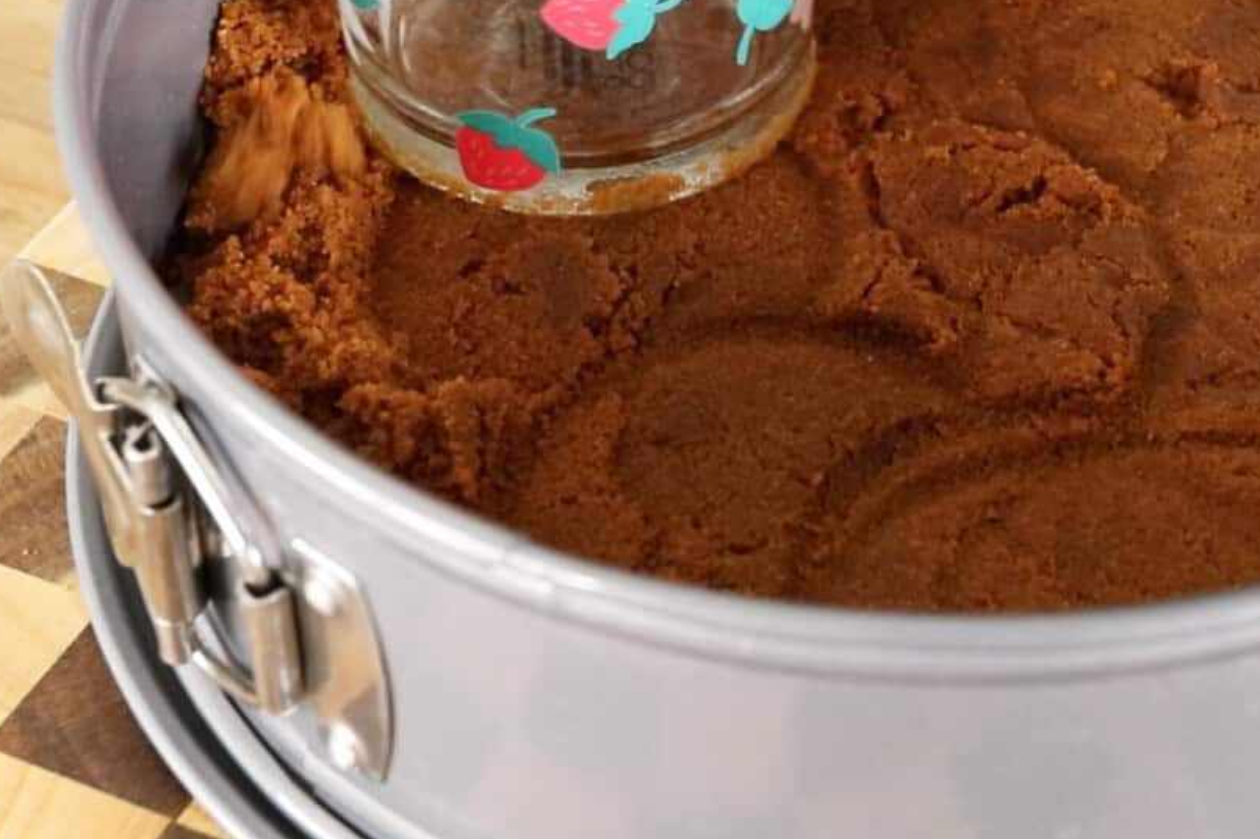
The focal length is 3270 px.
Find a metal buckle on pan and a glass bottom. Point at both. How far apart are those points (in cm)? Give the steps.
Metal buckle on pan: pixel (210, 550), depth: about 40.8 cm
Glass bottom: pixel (603, 174), depth: about 48.1 cm
Gap in the image plane: about 6.4 cm
Depth gap = 48.1 - 40.8 = 7.3 cm
Straight-line distance = sqrt(gap in the image plane^2 + depth gap^2) = sqrt(6.4^2 + 7.3^2) = 9.7 cm
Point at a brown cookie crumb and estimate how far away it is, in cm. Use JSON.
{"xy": [961, 274], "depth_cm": 47.4}
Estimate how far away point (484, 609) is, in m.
0.375
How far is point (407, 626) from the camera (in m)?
0.386
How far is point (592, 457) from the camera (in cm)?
44.3
